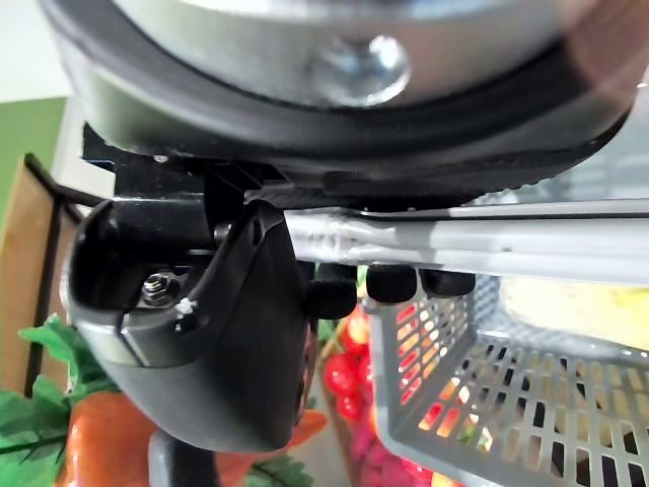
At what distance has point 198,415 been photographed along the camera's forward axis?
0.060 m

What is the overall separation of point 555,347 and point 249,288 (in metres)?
0.378

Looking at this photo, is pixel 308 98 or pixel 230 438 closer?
pixel 308 98

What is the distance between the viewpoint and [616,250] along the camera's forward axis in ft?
0.213

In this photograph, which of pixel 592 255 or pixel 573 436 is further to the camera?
pixel 573 436

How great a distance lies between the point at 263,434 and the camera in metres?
0.074

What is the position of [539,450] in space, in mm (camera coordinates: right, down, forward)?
(160, 154, 234)

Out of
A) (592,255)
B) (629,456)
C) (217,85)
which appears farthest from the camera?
(629,456)

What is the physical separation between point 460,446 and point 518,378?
0.097m

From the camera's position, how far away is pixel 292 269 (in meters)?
0.081

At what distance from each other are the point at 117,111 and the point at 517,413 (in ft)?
1.117

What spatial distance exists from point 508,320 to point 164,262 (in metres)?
0.373

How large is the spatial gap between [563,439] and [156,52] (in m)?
0.332

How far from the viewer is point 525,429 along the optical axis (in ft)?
0.823

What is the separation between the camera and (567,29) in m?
0.041

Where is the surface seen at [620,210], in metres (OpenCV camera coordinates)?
(0.062, -0.008, 0.065)

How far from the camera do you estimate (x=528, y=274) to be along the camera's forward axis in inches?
3.03

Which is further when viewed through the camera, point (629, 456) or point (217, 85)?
point (629, 456)

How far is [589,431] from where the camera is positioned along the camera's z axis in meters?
0.238

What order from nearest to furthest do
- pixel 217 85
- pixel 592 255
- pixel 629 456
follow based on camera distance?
1. pixel 217 85
2. pixel 592 255
3. pixel 629 456

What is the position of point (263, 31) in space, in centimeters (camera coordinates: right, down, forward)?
(-0.8, -2.7, 3.8)

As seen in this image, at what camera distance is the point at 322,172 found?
0.063m

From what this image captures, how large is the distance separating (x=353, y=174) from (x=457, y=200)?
4.2 cm
